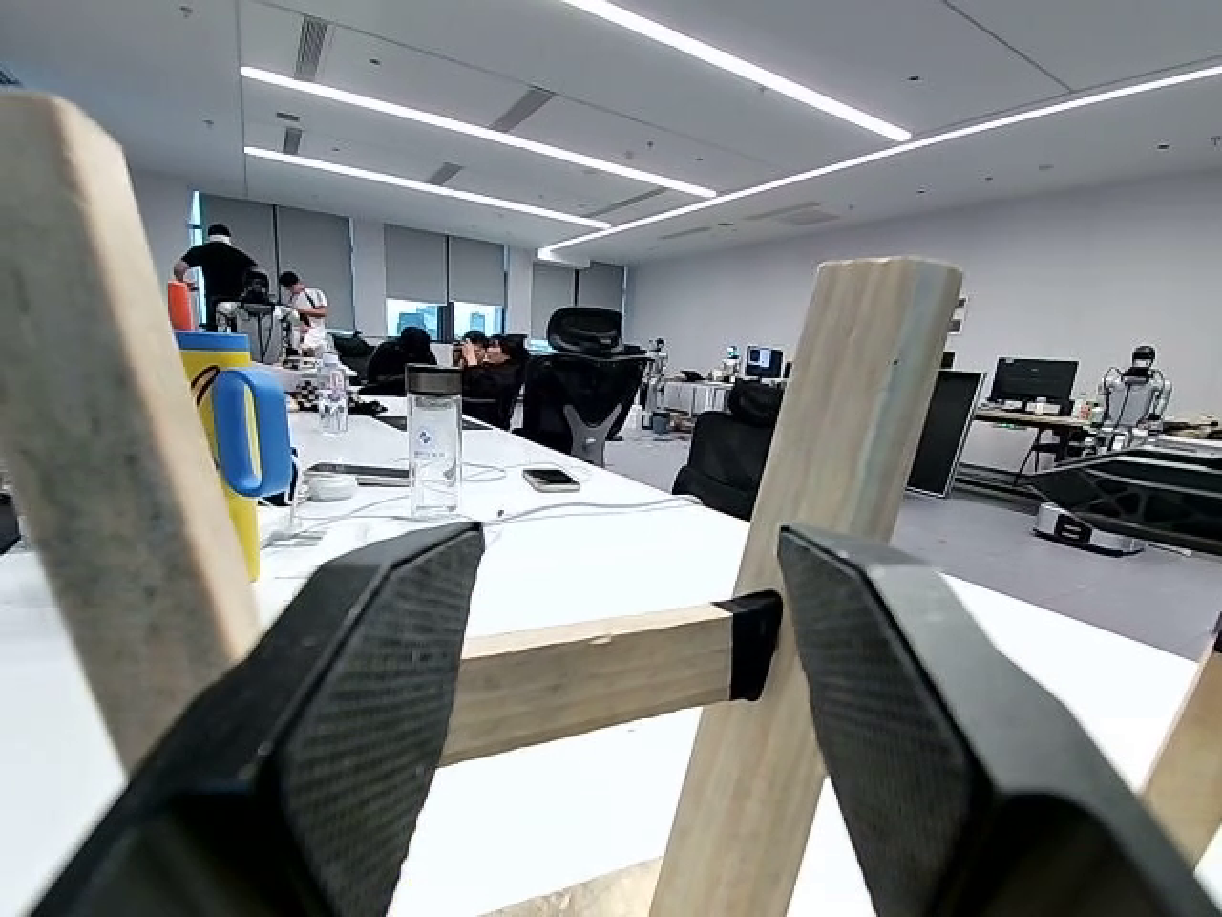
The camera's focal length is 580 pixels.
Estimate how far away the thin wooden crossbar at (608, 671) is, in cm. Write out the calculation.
Real size: about 2.5 cm
Endpoints: (598, 621), (620, 724)
Size in pixels = sqrt((620 - 598)^2 + (724 - 621)^2) = 105 px
Distance from the camera = focal length * real size / size in pixels = 580 * 2.5 / 105 = 13.8 cm
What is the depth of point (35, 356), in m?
0.07
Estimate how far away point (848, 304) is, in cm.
14.9
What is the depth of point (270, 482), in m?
0.45
